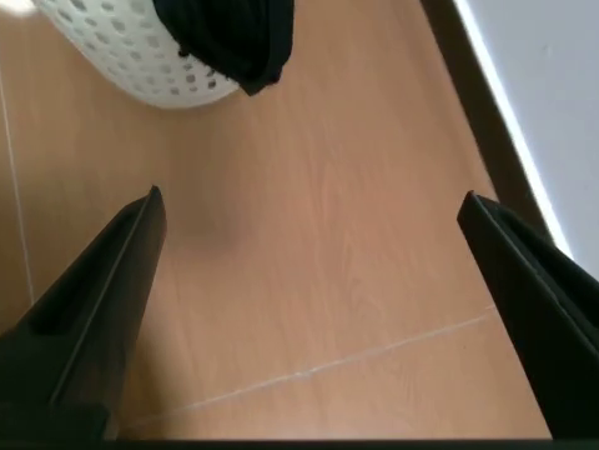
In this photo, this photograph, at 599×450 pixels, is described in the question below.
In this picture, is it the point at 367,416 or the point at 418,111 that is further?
the point at 418,111

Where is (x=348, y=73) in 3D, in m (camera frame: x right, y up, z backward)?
(0.094, 0.290, -0.781)

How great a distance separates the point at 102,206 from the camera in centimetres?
68.8

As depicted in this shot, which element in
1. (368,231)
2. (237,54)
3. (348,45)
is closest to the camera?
(237,54)

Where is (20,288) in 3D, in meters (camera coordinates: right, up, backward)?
(-0.458, -0.104, -0.647)

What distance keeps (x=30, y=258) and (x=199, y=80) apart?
0.41m

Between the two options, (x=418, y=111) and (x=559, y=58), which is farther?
(x=418, y=111)

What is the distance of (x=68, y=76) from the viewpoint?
2.417ft

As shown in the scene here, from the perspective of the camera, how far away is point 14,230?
0.67 m

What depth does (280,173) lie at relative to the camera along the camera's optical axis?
72.6cm

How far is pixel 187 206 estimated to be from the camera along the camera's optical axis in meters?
0.70

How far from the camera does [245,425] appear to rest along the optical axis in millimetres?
623

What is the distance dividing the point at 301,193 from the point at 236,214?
12.0 cm

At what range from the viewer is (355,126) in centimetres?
75.7

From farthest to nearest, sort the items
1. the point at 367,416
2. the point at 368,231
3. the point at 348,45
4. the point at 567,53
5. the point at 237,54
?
1. the point at 348,45
2. the point at 368,231
3. the point at 367,416
4. the point at 567,53
5. the point at 237,54

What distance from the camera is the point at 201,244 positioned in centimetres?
68.7

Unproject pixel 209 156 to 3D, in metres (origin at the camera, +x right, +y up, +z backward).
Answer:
(-0.162, 0.122, -0.722)

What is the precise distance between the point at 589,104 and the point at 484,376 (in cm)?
43.0

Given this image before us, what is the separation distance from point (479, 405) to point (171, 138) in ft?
2.25

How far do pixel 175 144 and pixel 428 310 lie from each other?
0.53 m

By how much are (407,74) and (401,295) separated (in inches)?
16.57

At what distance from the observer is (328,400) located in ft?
2.10

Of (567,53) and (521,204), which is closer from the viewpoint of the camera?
(567,53)
